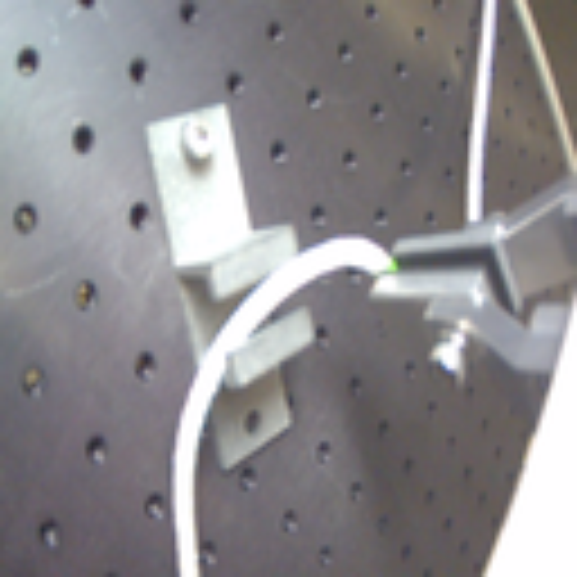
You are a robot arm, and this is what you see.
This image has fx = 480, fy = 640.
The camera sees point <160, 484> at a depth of fourteen centimetres.
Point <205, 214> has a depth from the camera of fifteen centimetres.
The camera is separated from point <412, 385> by twenty-one centimetres.
